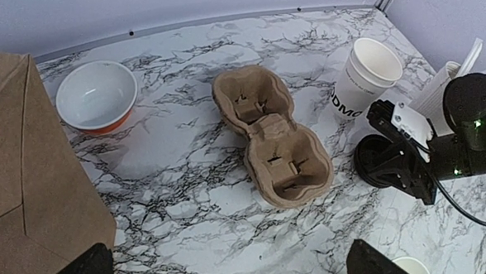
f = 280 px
<question>As the camera sees it, are both 'the gripper isn't right of the brown two-cup cardboard carrier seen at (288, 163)' and 'the brown two-cup cardboard carrier isn't left of the gripper' true?</question>
<answer>yes</answer>
<question>If a conveyor moved the brown two-cup cardboard carrier sideways until it reached the gripper, would it carry the brown two-cup cardboard carrier right or left in the camera image?</question>
<answer>left</answer>
